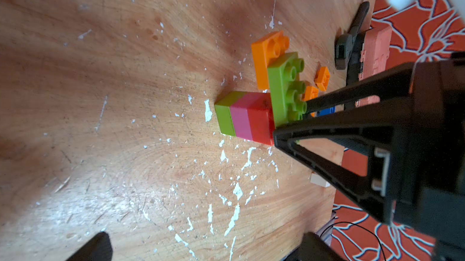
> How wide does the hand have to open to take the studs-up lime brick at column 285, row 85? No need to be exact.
~27 millimetres.
